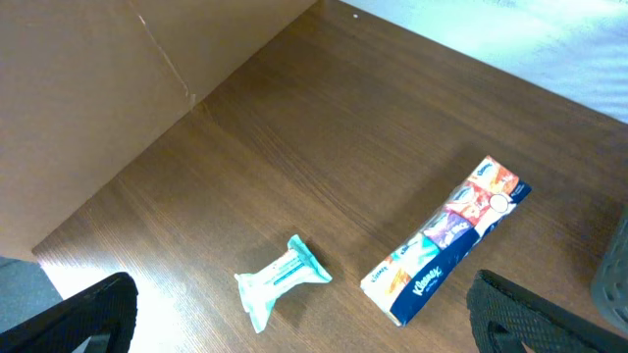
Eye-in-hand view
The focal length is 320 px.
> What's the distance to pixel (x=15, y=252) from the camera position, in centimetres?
~53.5 cm
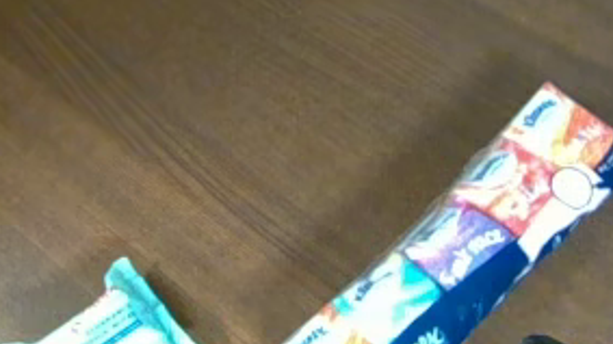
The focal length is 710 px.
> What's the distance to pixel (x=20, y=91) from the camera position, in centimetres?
~54.0 cm
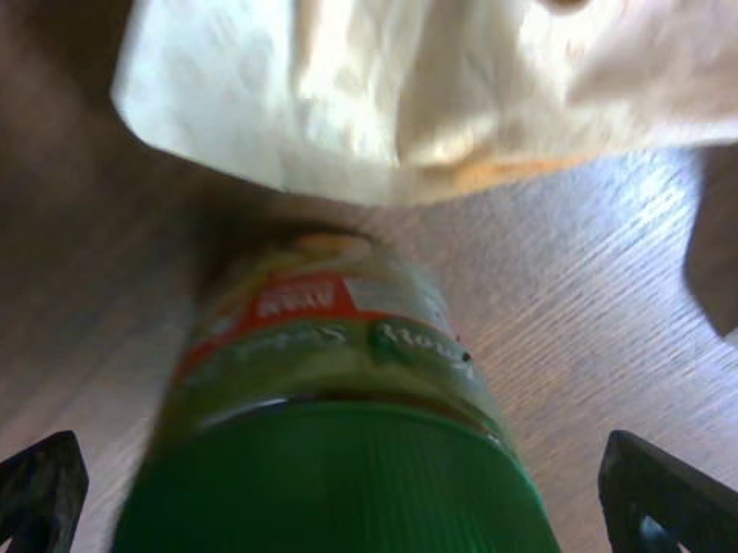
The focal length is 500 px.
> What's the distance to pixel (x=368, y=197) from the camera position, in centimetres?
~8.7 cm
